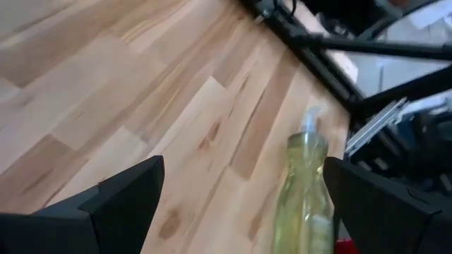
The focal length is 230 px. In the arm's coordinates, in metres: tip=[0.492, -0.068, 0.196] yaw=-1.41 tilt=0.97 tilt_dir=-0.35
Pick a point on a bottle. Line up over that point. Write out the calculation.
Bottle: at (304, 190)
Spot straight below the gripper: (140, 208)
Offset right in the image ≈ 0.202 m
Offset up in the image ≈ 0.032 m
Image right, in the arm's axes = (cos(yaw), sin(yaw)) = (cos(-1.41), sin(-1.41)) = (0.160, -0.987)
Image up, in the arm's axes = (-sin(yaw), cos(yaw)) = (0.987, 0.160)
Move = offset right × image right + offset up × image up = 0.202 × (0.160, -0.987) + 0.032 × (0.987, 0.160) = (0.064, -0.194) m
New position = tip + move = (0.492, -0.068) + (0.064, -0.194) = (0.556, -0.262) m
Length of the move = √(0.064² + (-0.194)²) = 0.204 m
Lined up before the move (within 0.02 m)? 0.204 ≥ 0.02, so no
